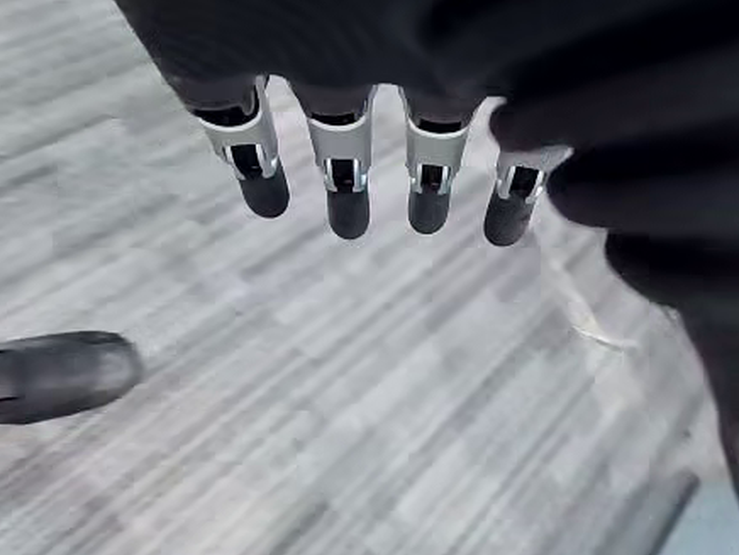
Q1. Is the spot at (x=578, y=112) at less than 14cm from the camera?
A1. yes

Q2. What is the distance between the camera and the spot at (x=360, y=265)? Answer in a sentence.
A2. The depth at the spot at (x=360, y=265) is 55.0cm.

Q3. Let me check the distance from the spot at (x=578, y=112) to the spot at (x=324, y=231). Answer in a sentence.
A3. The spot at (x=578, y=112) and the spot at (x=324, y=231) sit about 49.1cm from each other.

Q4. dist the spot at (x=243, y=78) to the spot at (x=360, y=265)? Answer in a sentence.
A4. Between the spot at (x=243, y=78) and the spot at (x=360, y=265), the distance is 44.1cm.

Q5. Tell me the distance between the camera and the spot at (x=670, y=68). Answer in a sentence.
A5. The picture puts the spot at (x=670, y=68) at a depth of 5.3cm.

